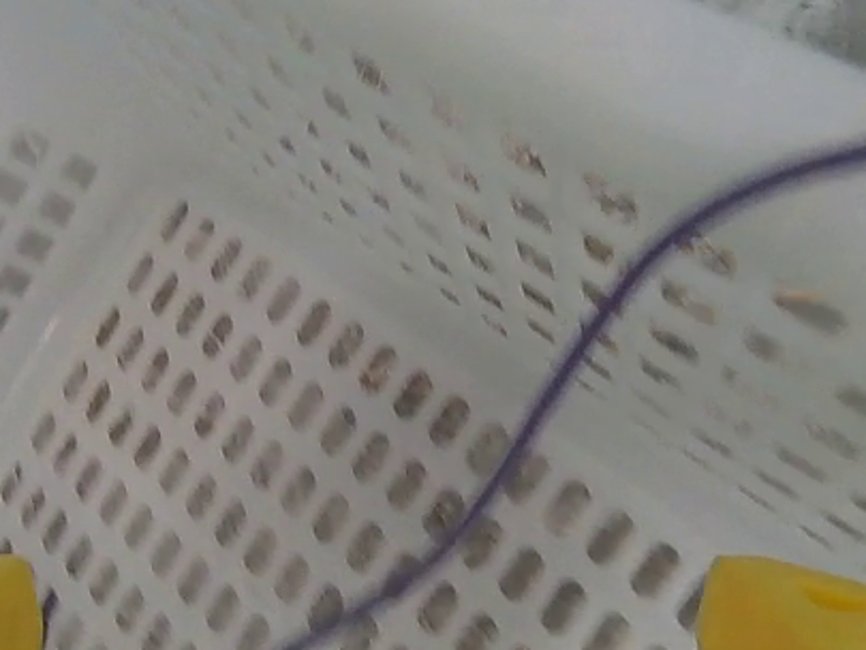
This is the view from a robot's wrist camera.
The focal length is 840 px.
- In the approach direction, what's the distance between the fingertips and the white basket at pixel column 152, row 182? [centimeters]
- Roughly 13.1 cm ahead of the tips.
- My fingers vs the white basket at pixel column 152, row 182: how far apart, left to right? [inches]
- From here, 2.1 in left.
